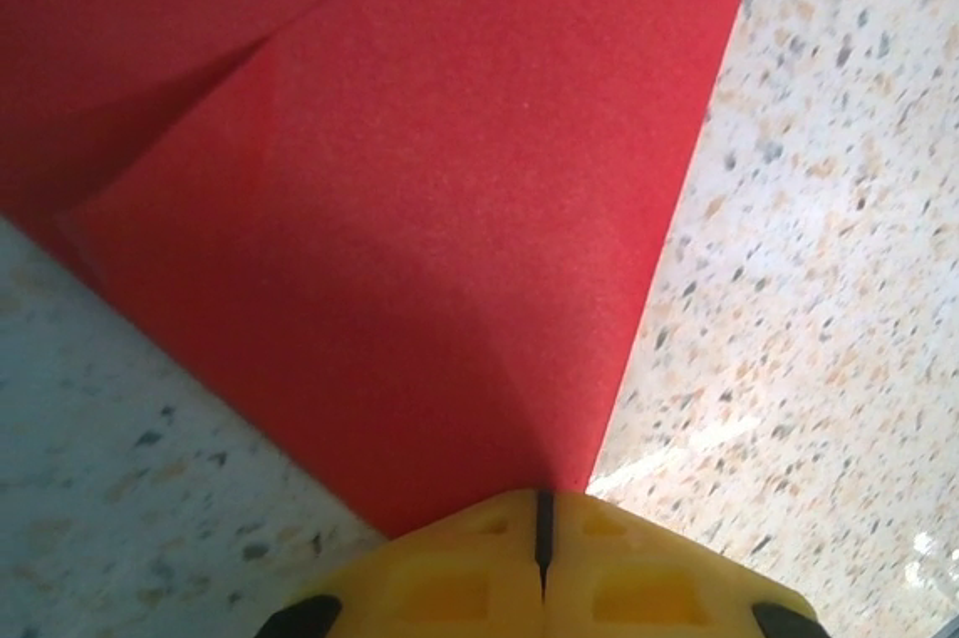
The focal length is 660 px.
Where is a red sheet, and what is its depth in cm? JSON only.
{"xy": [393, 238], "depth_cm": 6.6}
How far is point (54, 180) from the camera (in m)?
0.050
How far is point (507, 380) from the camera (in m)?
0.081
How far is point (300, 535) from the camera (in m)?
0.075
